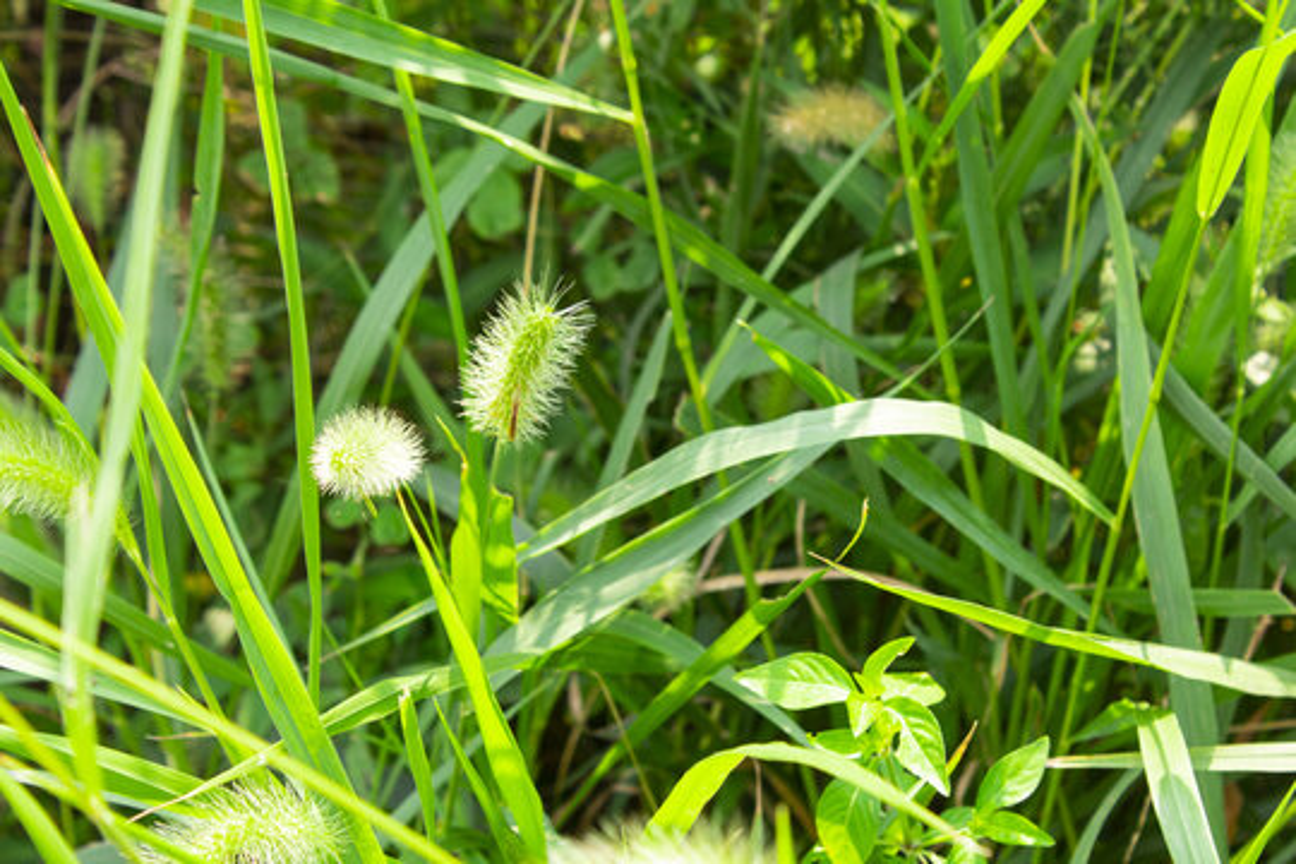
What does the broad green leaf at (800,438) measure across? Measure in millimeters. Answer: Probably around 9 millimeters.
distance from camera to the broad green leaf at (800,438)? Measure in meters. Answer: Approximately 0.448 meters.
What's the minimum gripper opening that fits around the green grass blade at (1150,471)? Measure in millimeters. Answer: Maybe 12 millimeters.
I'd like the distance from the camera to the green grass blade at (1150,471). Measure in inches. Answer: Somewhere near 18.7 inches.
